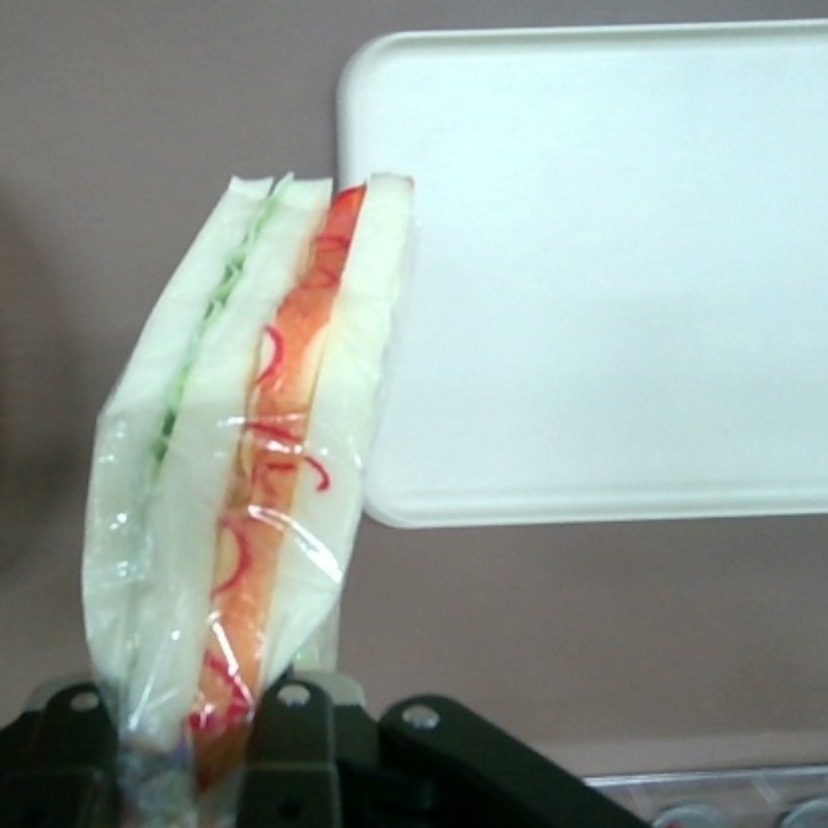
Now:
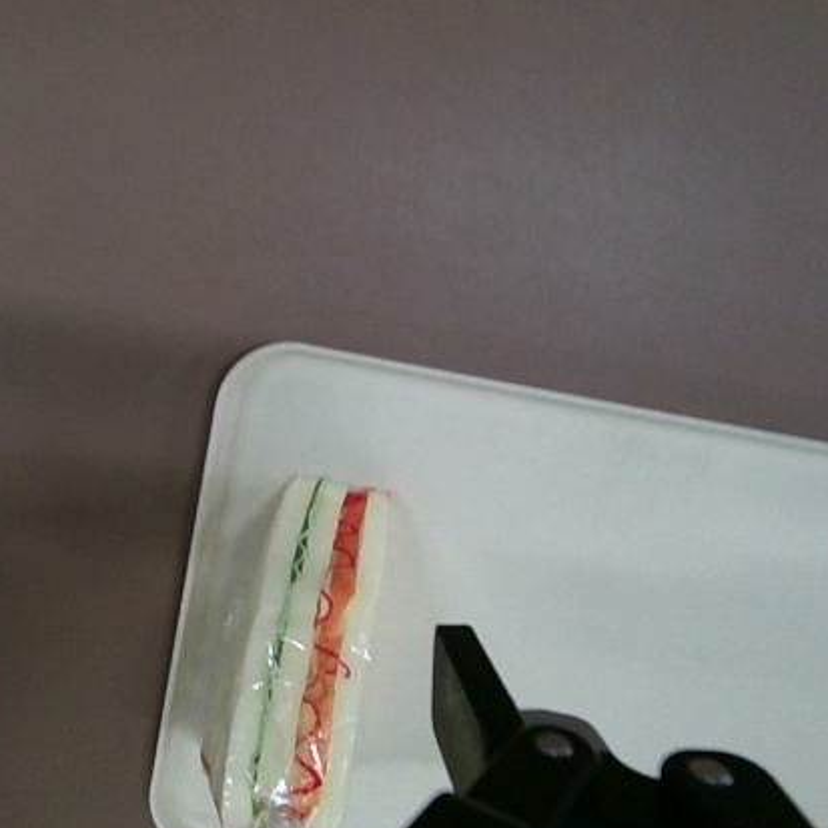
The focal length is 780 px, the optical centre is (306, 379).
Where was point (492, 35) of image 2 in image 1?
out of view
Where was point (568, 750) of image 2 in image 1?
on the gripper
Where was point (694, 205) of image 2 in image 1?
out of view
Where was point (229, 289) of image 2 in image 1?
[326, 12]
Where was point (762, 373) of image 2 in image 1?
out of view
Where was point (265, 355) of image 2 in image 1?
[369, 62]
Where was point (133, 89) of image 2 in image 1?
out of view
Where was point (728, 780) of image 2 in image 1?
on the gripper
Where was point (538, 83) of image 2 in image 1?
out of view
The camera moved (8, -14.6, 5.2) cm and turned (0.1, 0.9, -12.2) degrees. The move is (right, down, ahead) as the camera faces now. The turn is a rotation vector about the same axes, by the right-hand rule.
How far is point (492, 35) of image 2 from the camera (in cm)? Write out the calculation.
Same point in image 1: out of view, so can't triangulate
Depth: about 33.9 cm
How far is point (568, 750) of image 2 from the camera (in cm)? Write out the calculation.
Same point in image 1: it moves with the camera, so can't triangulate
Depth: about 10.2 cm
